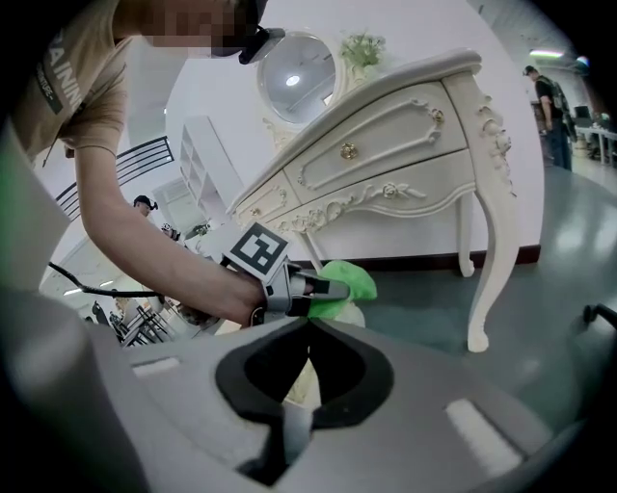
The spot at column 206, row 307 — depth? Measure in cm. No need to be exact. About 15 cm
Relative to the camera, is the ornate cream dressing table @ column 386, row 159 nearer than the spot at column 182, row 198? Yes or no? Yes
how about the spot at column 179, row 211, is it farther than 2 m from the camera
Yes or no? Yes
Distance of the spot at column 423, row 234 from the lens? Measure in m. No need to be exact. About 0.63 m
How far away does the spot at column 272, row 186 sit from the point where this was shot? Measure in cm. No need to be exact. About 45 cm
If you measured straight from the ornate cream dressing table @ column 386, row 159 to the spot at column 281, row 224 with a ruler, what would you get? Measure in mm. About 392 mm
